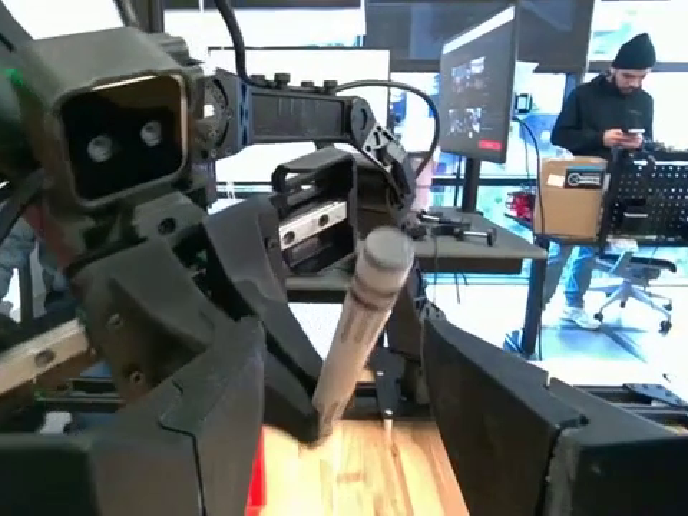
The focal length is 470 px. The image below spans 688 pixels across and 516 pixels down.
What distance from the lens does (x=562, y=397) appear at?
0.070m

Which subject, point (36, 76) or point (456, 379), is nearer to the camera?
point (456, 379)

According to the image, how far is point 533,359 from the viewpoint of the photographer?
2.650m

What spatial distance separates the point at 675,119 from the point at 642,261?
4.152 ft

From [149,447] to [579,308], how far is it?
12.286 ft

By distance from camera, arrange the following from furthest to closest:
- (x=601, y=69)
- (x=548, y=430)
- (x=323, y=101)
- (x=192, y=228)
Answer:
(x=601, y=69)
(x=323, y=101)
(x=192, y=228)
(x=548, y=430)

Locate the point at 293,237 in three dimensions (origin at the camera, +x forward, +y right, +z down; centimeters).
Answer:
(20.1, -2.2, -0.9)

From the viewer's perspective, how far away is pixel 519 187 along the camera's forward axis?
9.677ft

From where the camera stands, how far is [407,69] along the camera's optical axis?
3.377m

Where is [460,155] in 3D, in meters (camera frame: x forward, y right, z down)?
(1.258, 0.307, -0.272)

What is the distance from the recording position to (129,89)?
136mm

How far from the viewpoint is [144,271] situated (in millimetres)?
136

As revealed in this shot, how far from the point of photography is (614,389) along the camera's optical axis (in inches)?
29.21

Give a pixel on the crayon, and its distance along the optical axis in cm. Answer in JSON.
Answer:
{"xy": [357, 330], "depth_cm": 8.9}

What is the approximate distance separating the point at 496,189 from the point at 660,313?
56.85 inches

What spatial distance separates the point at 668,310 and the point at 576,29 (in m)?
2.078

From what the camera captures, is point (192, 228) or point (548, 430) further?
point (192, 228)

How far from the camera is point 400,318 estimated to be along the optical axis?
0.596m
